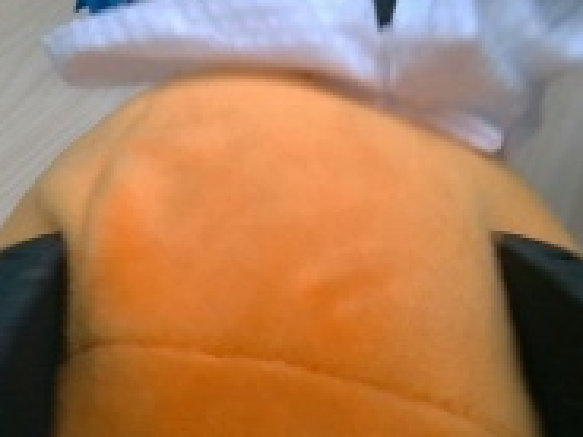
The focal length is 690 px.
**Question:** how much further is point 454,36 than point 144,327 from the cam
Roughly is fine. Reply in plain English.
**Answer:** by 3 cm

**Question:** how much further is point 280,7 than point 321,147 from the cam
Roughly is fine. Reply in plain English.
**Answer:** by 3 cm

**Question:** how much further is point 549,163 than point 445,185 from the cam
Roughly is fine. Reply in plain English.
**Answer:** by 16 cm

